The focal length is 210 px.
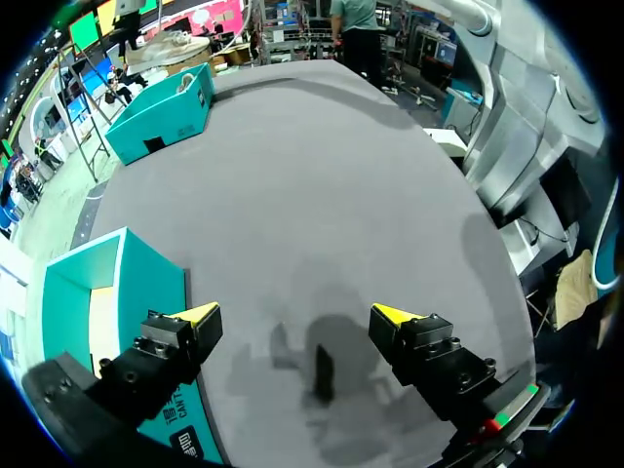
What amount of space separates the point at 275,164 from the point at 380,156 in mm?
222

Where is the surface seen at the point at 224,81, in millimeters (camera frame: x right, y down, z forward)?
(-365, -689, 695)

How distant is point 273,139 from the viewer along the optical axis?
43.2 cm

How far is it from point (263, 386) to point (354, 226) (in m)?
0.27

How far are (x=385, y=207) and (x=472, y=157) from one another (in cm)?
65.6

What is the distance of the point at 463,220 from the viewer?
0.32m

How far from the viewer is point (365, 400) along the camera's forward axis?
0.641ft

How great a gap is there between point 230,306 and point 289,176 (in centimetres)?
24.5

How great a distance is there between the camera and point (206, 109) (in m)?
0.51

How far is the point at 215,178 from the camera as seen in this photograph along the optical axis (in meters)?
0.38

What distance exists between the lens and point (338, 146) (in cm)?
41.5

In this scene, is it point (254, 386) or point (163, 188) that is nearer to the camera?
point (254, 386)

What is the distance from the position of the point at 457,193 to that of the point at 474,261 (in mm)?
158

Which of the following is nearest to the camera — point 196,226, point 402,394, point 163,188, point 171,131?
point 402,394

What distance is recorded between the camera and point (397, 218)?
32.4 centimetres

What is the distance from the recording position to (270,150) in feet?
1.35

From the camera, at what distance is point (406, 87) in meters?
2.34

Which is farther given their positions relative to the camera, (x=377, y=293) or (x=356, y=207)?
(x=356, y=207)

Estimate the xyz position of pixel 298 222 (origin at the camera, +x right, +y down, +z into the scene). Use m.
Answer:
(-0.010, -0.017, 0.325)

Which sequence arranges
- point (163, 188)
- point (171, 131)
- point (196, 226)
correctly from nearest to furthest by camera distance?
point (196, 226) < point (163, 188) < point (171, 131)

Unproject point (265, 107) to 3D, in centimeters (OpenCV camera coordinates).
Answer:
(-11.6, -36.9, 51.8)

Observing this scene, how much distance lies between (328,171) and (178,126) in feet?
1.39

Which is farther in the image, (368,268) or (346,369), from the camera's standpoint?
(368,268)
